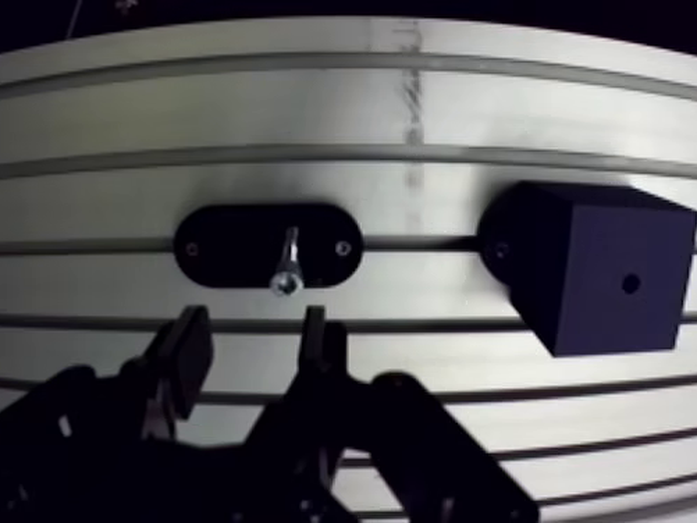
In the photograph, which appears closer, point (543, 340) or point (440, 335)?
point (543, 340)

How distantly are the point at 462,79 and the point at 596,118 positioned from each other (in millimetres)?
83

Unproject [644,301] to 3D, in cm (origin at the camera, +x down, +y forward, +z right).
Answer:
(1.9, 23.2, 14.5)

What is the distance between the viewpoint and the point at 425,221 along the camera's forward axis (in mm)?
292

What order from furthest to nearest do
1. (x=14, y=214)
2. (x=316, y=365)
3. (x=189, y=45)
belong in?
(x=14, y=214) > (x=189, y=45) > (x=316, y=365)

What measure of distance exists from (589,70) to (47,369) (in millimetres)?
393

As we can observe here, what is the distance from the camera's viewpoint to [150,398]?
120 millimetres

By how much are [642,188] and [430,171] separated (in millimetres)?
133

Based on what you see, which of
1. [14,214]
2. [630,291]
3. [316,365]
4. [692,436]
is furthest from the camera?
[692,436]

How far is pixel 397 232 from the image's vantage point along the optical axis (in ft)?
0.960

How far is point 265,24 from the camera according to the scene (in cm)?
26.0

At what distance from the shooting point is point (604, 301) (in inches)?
9.10

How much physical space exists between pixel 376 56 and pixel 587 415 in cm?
27.0

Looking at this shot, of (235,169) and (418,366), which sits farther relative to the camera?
(418,366)

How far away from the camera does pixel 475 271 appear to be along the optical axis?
0.301 meters

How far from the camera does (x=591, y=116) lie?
27.5cm

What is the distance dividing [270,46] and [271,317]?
0.153 meters

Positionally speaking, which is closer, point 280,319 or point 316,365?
point 316,365

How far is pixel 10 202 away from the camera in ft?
0.931

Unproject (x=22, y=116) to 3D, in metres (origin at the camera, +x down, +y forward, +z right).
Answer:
(-0.089, 0.269, -0.195)

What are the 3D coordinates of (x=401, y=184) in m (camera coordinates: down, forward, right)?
(-0.042, 0.286, 0.029)

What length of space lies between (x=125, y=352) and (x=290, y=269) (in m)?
0.143

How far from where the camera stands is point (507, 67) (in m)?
0.274
